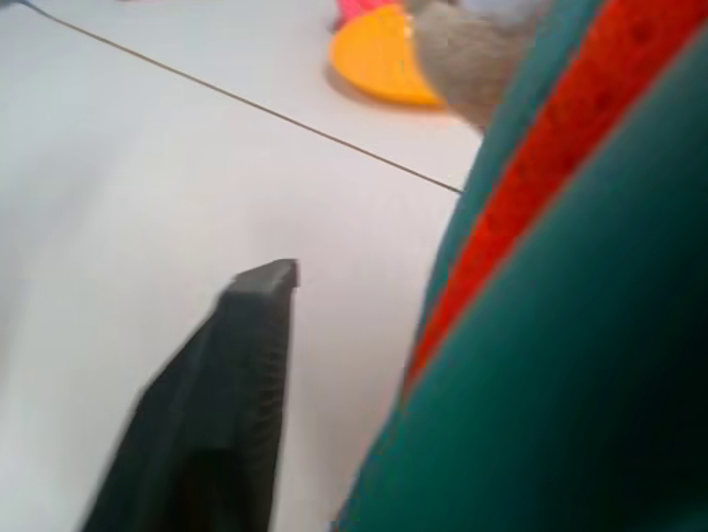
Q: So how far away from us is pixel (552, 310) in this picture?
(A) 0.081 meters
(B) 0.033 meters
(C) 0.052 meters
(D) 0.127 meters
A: C
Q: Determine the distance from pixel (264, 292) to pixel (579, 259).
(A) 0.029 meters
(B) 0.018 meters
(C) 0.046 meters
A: C
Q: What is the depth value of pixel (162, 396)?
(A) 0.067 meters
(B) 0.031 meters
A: A
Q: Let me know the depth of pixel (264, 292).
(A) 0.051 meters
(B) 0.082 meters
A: B
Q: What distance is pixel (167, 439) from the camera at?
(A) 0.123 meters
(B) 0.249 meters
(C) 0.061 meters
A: C
